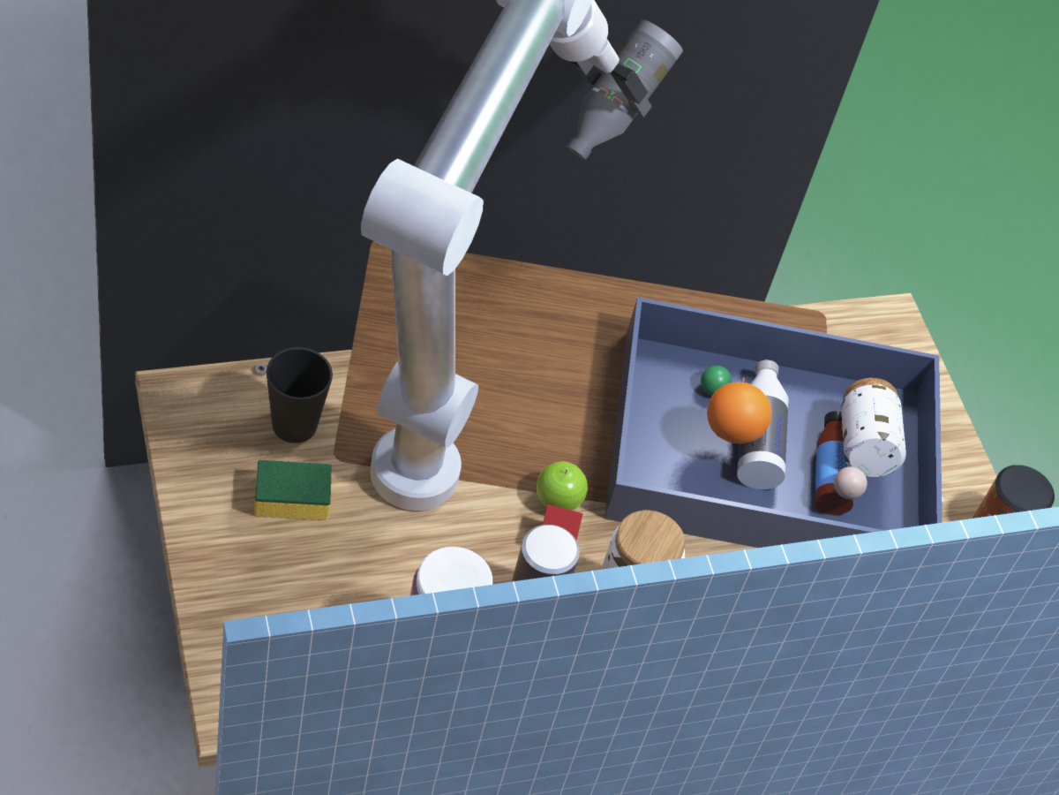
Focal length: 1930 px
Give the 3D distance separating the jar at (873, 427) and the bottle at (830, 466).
around 8 cm

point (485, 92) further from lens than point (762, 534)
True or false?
false

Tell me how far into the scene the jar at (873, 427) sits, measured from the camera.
around 234 cm

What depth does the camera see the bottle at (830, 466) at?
around 239 cm

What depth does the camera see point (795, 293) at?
around 357 cm

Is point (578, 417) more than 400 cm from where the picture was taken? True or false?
false

